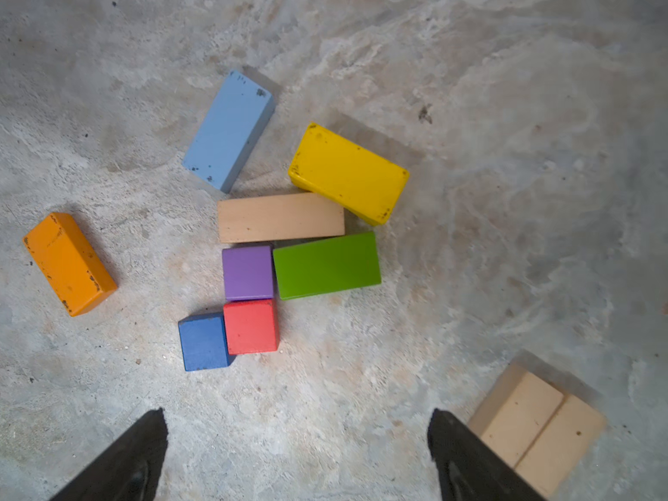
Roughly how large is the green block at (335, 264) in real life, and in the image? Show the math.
Real span ≈ 6.0 cm
Opposite edges: (276, 274), (377, 257)
Apparent span = sqrt((377 - 276)^2 + (274 - 257)^2) = 102 px
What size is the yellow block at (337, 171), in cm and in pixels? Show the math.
Real span ≈ 5.8 cm
Opposite edges: (296, 150), (396, 201)
Apparent span = sqrt((396 - 296)^2 + (201 - 150)^2) = 112 px
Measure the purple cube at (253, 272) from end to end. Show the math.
Real span ≈ 3.0 cm
Opposite edges: (223, 275), (272, 271)
Apparent span = sqrt((272 - 223)^2 + (275 - 271)^2) = 49 px
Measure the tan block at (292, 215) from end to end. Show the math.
Real span ≈ 7.5 cm
Opposite edges: (217, 222), (343, 212)
Apparent span = sqrt((343 - 217)^2 + (222 - 212)^2) = 126 px
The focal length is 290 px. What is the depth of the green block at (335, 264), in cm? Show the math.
Depth = focal length * real span / apparent span = 290 * 6.0 / 102 = 17.1 cm
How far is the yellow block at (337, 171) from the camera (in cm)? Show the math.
Depth = focal length * real span / apparent span = 290 * 5.8 / 112 = 15.0 cm
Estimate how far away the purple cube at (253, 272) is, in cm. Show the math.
Depth = focal length * real span / apparent span = 290 * 3.0 / 49 = 17.8 cm
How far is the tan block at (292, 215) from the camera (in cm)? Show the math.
Depth = focal length * real span / apparent span = 290 * 7.5 / 126 = 17.3 cm
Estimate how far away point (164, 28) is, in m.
0.18
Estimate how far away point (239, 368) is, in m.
0.19
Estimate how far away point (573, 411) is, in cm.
16.2
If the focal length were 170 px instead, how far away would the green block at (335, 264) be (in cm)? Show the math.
Depth = focal length * real span / apparent span = 170 * 6.0 / 102 = 10.0 cm
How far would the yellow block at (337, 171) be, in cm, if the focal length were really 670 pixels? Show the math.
Depth = focal length * real span / apparent span = 670 * 5.8 / 112 = 34.7 cm
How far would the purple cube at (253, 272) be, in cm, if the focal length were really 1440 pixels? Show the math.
Depth = focal length * real span / apparent span = 1440 * 3.0 / 49 = 88.2 cm
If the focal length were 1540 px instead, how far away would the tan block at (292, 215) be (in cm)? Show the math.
Depth = focal length * real span / apparent span = 1540 * 7.5 / 126 = 91.7 cm
